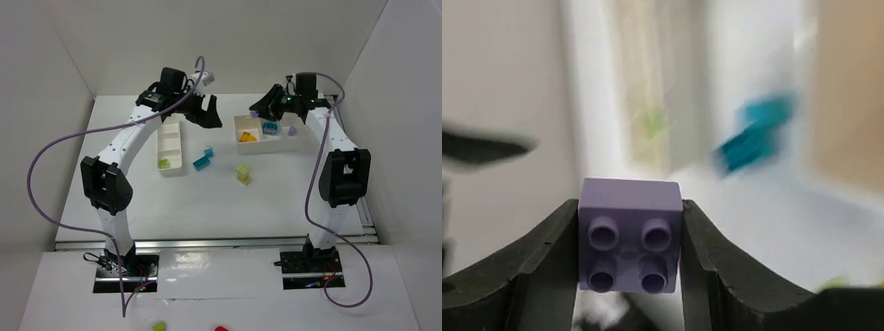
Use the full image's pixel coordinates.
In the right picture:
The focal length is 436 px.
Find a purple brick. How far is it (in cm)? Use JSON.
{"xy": [629, 250], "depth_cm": 13.5}
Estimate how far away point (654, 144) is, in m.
0.47
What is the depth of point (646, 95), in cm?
54.9
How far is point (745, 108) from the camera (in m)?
0.41
